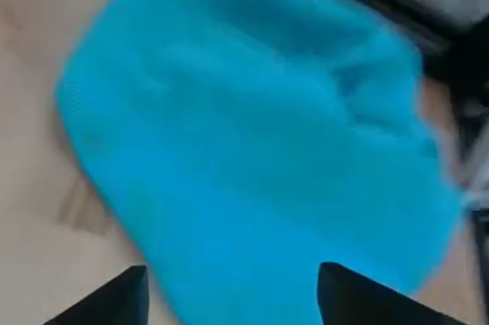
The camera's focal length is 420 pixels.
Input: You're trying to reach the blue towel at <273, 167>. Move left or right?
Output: right
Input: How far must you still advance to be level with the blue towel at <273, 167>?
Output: 112 mm
